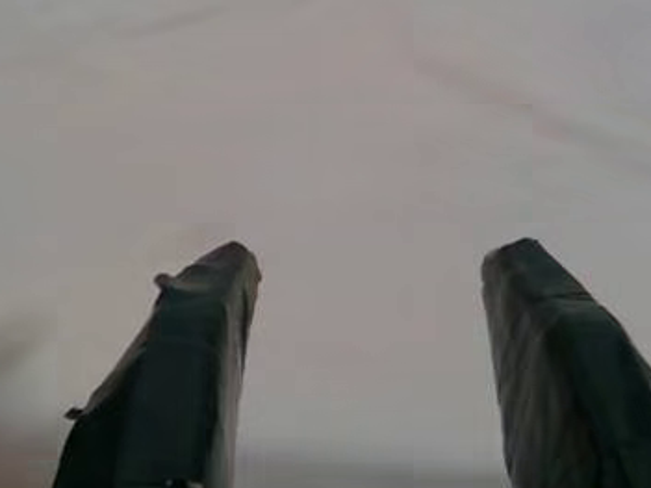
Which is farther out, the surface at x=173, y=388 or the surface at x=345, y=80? surface at x=345, y=80
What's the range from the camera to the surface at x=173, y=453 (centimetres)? 6.5
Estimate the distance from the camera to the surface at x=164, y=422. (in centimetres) 6.7
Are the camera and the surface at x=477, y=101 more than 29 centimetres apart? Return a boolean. true
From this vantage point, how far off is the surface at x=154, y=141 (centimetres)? 43.6
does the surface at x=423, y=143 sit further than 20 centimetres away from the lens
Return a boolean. true
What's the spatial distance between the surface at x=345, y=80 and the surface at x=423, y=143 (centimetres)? 6.9
